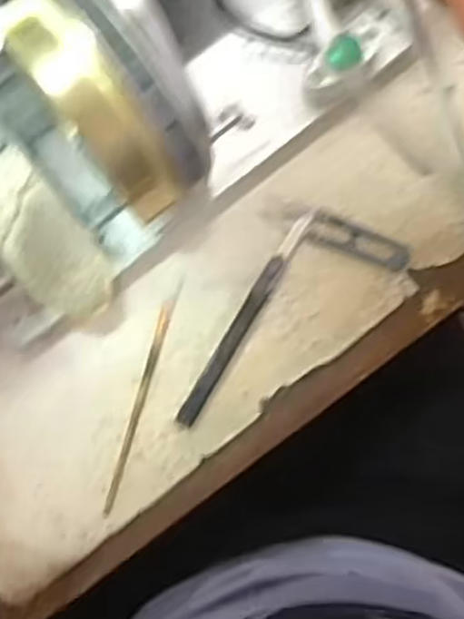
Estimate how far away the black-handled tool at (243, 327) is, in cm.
47.6
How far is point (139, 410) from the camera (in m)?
0.465
